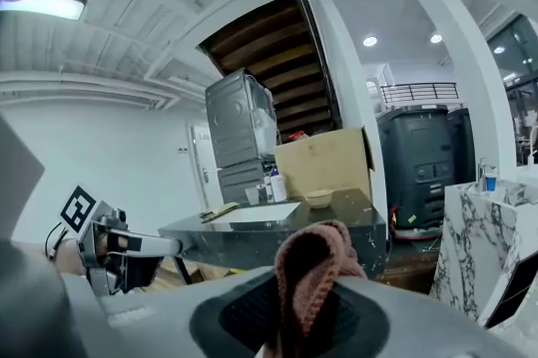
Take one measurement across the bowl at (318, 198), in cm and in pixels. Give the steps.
Actual size ≈ 9.9 cm
Edges: (305, 201), (332, 197)
Apparent size = √((332 − 305)² + (201 − 197)²) = 27 px
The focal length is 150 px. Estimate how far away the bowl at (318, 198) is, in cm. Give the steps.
Distance = focal length × actual size / apparent size = 150 × 9.9 / 27 = 55.0 cm
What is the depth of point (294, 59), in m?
1.506
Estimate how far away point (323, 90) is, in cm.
189.7
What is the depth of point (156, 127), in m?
1.866
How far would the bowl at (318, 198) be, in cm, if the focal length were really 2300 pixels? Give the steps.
Distance = focal length × actual size / apparent size = 2300 × 9.9 / 27 = 843.3 cm
